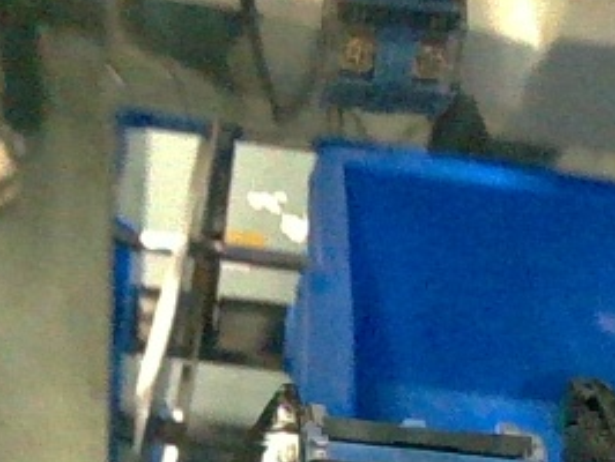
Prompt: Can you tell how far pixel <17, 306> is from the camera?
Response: Approx. 178 millimeters.

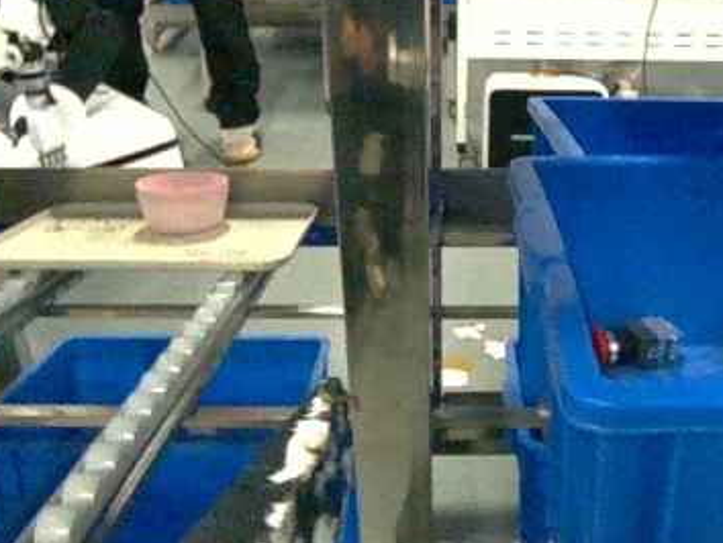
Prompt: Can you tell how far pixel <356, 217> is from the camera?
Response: Approx. 335 millimeters.

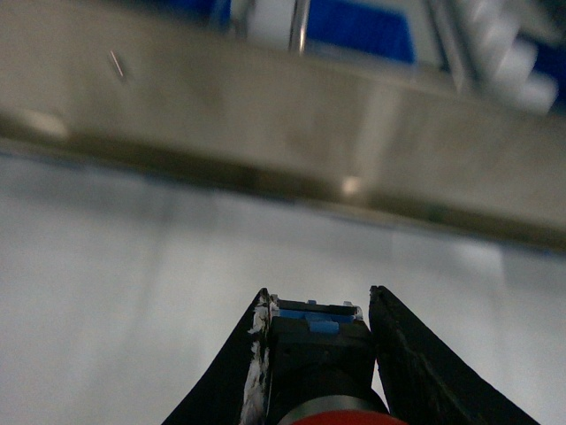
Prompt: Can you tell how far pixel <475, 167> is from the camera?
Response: Approx. 184 millimeters.

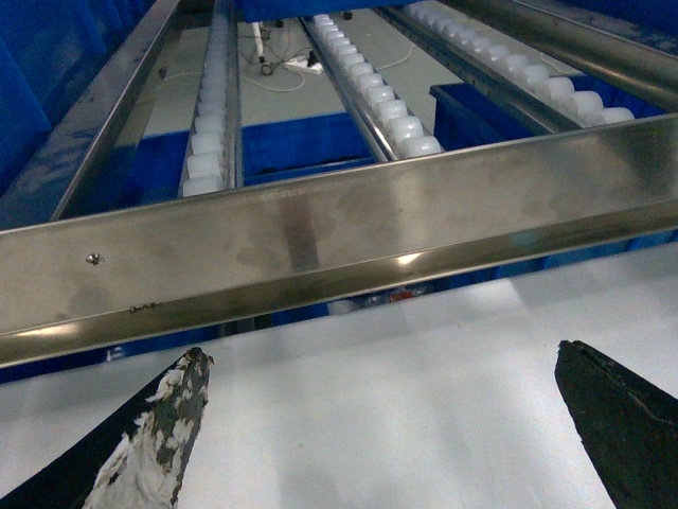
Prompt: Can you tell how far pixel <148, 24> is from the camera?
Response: Approx. 564 millimeters.

